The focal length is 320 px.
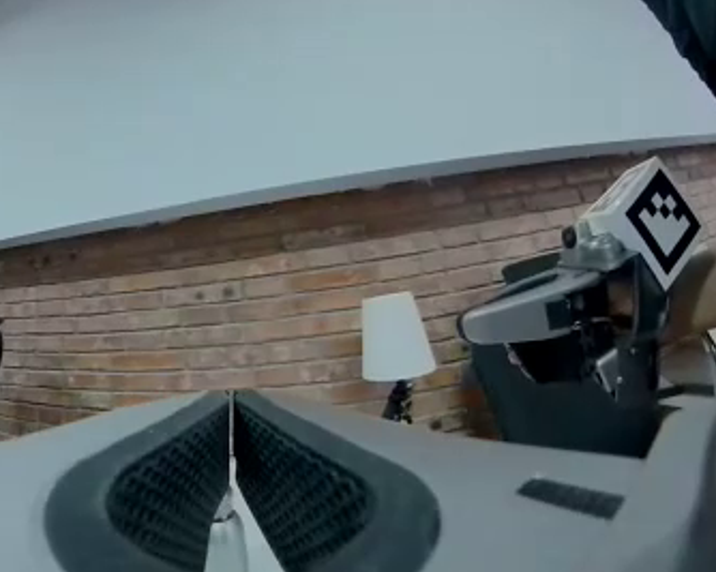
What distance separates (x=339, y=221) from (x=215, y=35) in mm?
731

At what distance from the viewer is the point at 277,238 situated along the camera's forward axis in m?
0.87

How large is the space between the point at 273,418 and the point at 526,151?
101.9 cm

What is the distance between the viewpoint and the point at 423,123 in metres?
0.83

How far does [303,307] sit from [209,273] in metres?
0.28

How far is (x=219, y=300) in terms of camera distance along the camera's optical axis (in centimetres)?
82.1

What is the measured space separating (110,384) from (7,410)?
452mm

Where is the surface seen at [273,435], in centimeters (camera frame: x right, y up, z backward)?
(-2.1, -4.3, -8.6)

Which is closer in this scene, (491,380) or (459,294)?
(491,380)

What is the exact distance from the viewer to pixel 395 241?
36.58 inches

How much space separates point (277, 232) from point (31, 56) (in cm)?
132.0

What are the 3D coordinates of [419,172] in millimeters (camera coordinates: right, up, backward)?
(171, 291, -859)

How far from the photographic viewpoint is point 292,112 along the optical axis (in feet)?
2.55

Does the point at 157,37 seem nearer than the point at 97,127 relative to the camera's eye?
No

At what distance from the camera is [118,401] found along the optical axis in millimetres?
726

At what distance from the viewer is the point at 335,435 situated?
80 mm

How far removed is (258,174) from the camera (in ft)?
2.43

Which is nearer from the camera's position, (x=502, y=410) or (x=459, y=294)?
(x=502, y=410)

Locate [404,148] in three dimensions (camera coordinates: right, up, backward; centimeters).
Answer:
(13.1, 34.0, -81.2)

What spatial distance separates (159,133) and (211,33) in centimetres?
41.7

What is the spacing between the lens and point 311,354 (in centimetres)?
85.1
